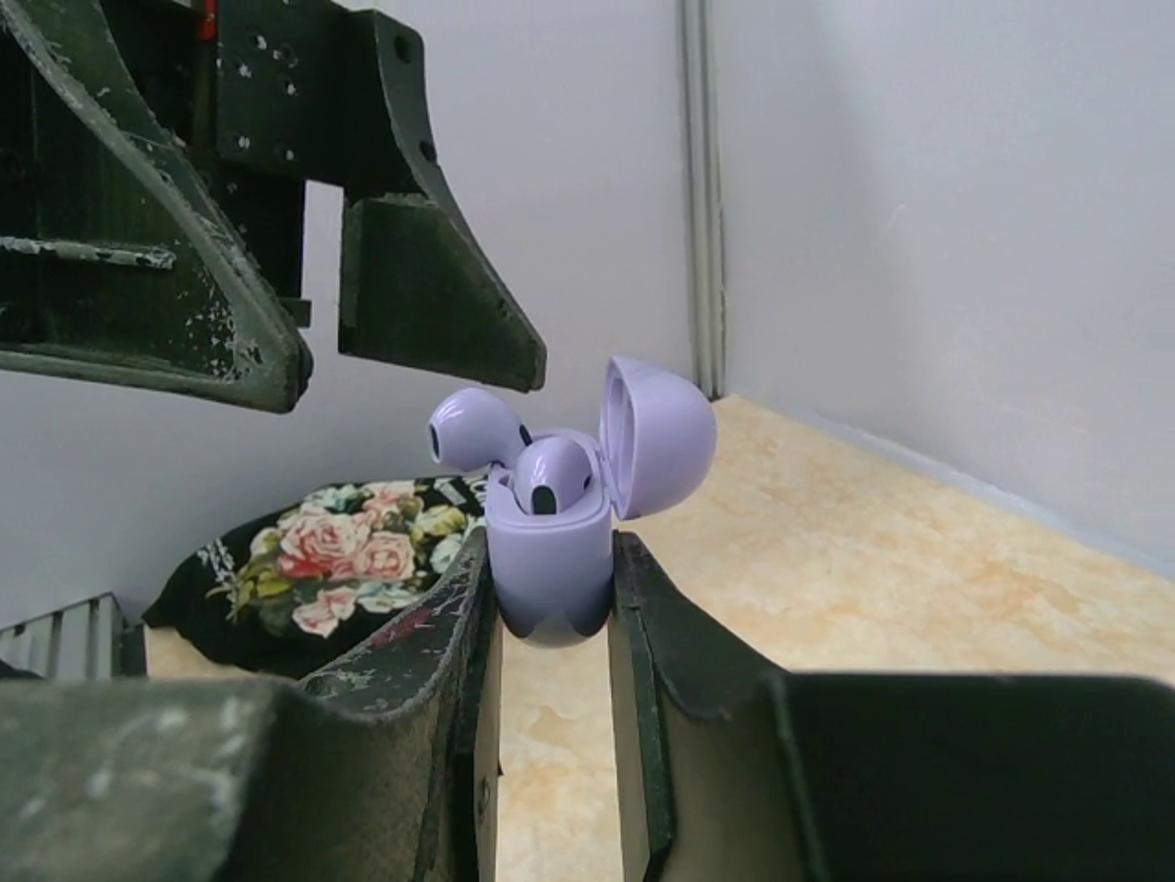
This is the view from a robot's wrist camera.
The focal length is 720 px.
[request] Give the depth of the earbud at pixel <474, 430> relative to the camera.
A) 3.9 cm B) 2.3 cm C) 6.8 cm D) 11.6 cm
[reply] D) 11.6 cm
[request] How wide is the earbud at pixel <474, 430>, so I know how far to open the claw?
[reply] 1.5 cm
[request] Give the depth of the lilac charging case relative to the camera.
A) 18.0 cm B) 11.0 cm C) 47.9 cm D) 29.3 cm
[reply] B) 11.0 cm
